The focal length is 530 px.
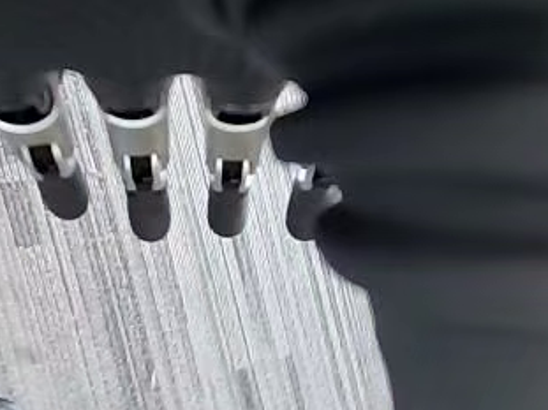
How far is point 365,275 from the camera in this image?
7.1 centimetres

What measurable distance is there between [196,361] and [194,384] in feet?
0.085

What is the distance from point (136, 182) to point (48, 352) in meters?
0.404

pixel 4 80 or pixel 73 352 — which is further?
pixel 73 352

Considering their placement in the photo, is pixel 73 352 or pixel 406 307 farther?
pixel 73 352

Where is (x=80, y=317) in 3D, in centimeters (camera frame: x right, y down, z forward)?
(-20.1, 11.5, 52.3)

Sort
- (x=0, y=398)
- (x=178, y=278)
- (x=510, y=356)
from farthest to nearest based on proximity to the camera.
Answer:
1. (x=178, y=278)
2. (x=0, y=398)
3. (x=510, y=356)

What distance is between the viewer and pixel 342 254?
0.243 ft

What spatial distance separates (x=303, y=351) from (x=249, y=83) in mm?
570

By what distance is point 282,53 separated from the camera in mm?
71

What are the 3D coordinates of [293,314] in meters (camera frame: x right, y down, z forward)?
(0.024, 0.134, 0.651)

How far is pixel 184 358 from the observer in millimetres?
569

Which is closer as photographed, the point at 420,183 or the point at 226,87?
the point at 420,183

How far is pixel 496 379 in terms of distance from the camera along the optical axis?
62 mm

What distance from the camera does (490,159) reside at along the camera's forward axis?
0.057m

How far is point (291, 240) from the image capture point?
0.672m

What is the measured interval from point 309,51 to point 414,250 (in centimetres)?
2.6

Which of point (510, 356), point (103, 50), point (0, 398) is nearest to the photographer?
point (510, 356)

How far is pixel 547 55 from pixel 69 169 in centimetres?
13.4

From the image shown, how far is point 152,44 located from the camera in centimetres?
9.2

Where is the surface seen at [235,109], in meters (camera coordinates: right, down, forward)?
(-0.010, -0.023, 0.139)

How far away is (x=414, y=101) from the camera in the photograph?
0.060m
